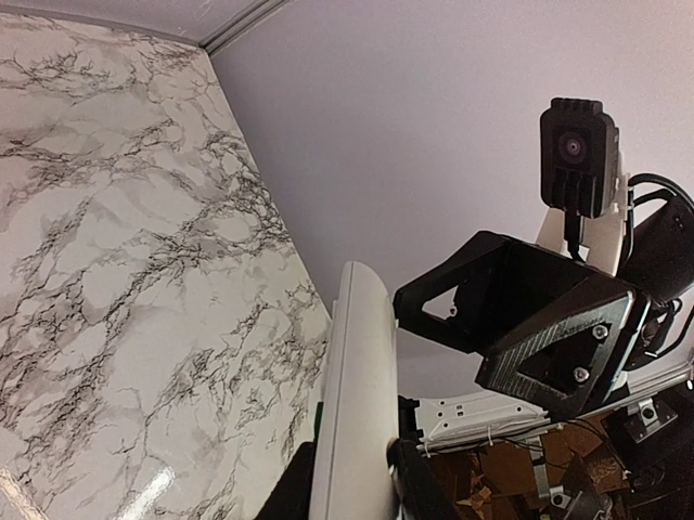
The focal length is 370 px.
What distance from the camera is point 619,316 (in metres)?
0.12

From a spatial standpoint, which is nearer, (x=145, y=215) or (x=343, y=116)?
(x=145, y=215)

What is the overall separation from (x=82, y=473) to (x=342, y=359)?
29.5 centimetres

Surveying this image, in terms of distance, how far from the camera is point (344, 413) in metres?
0.08

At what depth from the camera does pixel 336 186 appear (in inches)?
26.38

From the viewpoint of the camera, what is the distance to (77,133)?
1.027ft

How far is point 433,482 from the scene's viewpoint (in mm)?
69

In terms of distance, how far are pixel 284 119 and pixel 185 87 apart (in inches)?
8.00

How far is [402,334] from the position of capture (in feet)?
2.43

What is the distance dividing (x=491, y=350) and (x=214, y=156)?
1.778 ft

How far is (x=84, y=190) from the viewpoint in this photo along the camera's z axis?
1.018ft

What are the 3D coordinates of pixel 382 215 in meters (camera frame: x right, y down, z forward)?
(0.052, -0.096, 0.664)

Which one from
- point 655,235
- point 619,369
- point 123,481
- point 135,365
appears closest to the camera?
point 619,369

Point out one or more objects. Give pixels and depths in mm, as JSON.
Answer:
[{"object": "bar", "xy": [358, 401], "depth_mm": 85}]

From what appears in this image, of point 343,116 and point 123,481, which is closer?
point 123,481

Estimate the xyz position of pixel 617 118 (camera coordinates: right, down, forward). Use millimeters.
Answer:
(458, -259, 486)

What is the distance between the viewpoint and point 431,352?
740mm

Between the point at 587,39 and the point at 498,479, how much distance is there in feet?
8.44
